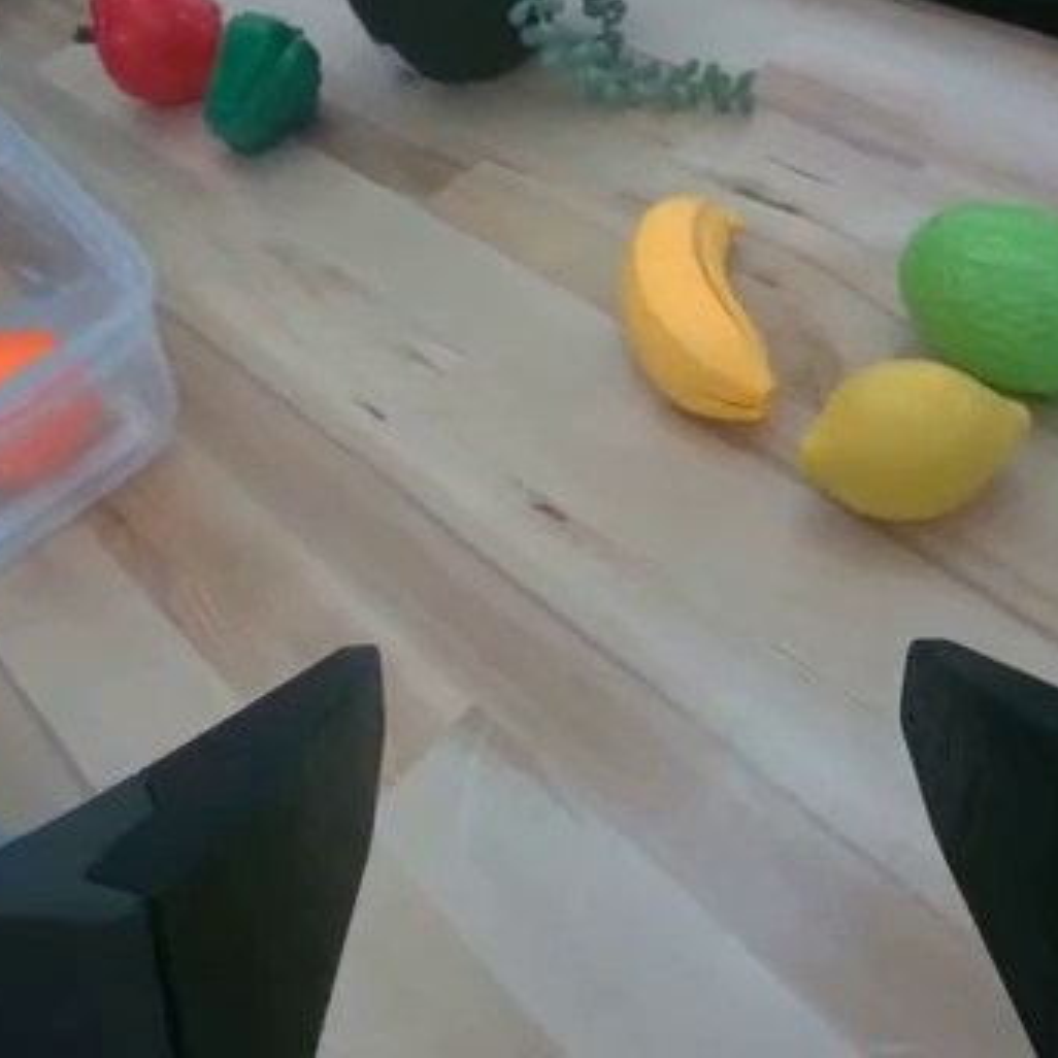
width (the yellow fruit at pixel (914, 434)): 46 mm.
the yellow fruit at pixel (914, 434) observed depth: 261 mm.
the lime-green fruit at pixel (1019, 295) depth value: 278 mm.
